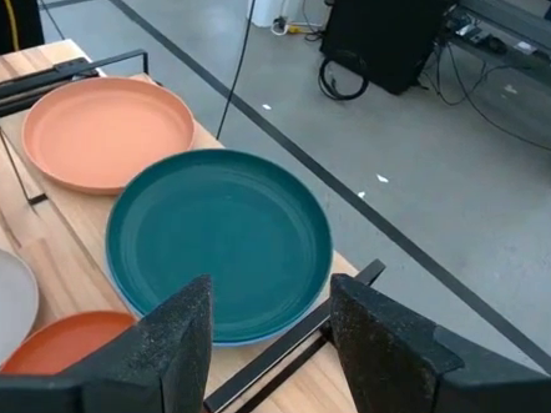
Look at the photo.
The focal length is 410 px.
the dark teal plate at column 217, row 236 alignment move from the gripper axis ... left 1 inch and down 3 inches
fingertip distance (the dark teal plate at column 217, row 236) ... 10 inches
